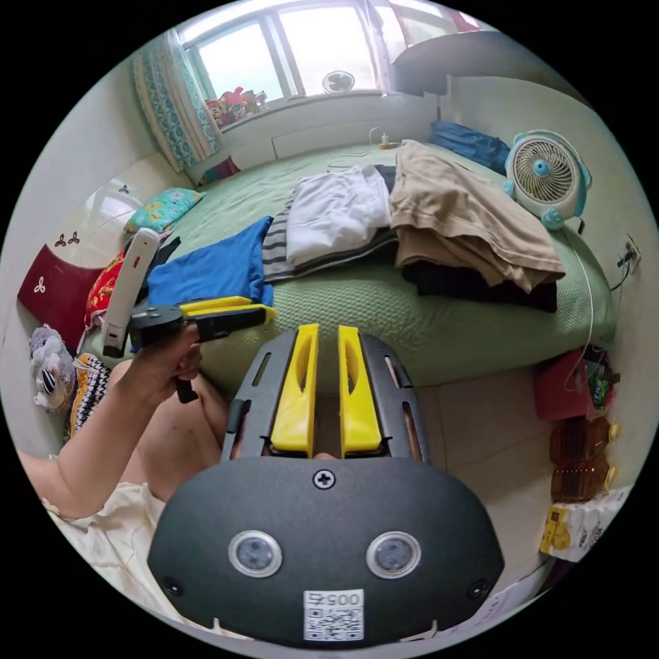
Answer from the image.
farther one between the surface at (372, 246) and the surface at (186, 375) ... The surface at (372, 246)
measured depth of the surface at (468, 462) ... 44 cm
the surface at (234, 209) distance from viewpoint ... 58 cm
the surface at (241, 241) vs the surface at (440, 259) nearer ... The surface at (440, 259)
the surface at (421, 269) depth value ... 23 cm
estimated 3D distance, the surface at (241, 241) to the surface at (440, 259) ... 43 cm
